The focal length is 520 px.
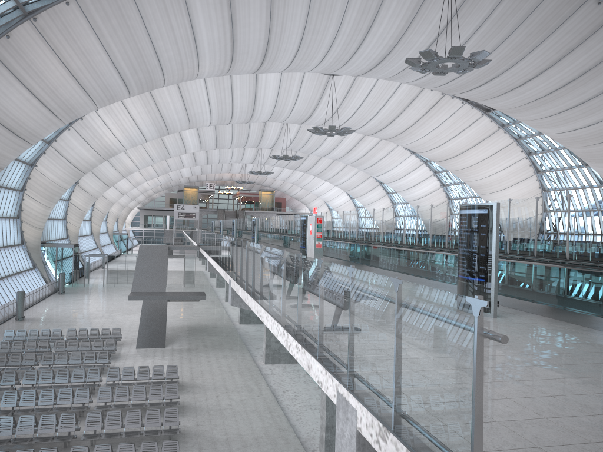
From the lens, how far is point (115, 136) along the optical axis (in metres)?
44.5

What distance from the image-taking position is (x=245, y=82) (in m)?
43.6

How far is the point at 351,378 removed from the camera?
14.5ft

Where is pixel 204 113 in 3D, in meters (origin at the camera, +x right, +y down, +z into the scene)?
(-8.65, -10.02, 46.63)

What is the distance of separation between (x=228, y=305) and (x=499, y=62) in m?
26.3

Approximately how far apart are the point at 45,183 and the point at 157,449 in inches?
1441

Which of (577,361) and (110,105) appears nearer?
(577,361)

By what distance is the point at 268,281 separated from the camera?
332 inches

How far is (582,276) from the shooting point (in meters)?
8.15

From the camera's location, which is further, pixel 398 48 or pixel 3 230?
pixel 3 230

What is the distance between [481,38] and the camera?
30.2 meters

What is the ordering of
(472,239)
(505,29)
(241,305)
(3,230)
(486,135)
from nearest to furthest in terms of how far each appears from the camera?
(472,239) < (241,305) < (505,29) < (3,230) < (486,135)

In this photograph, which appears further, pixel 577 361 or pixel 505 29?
pixel 505 29

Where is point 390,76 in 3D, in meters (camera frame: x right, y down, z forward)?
(6.18, -10.40, 36.39)

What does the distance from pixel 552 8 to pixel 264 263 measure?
26996 millimetres

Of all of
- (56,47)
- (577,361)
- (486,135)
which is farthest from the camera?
(486,135)

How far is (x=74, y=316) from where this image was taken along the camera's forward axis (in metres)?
34.7

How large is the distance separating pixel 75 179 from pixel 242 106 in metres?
16.3

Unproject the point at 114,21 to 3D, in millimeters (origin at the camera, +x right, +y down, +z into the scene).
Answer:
(-8805, -9637, 24594)

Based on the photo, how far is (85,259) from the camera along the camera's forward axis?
50.1 meters

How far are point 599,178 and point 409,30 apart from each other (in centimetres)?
2643

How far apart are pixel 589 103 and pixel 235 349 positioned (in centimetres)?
2748
